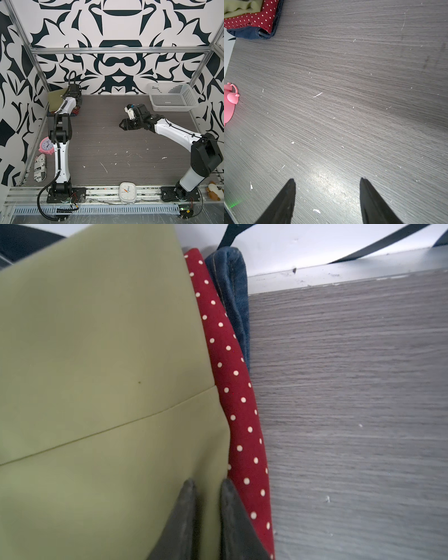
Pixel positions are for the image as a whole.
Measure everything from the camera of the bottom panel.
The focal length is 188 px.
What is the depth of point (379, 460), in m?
0.129
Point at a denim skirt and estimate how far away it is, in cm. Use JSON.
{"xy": [233, 282], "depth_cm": 15.2}
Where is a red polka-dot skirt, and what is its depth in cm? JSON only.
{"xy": [239, 404], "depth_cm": 11.4}
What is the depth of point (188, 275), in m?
0.120
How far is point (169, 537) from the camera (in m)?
0.061
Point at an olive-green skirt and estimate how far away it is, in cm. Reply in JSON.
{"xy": [76, 355], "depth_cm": 11.0}
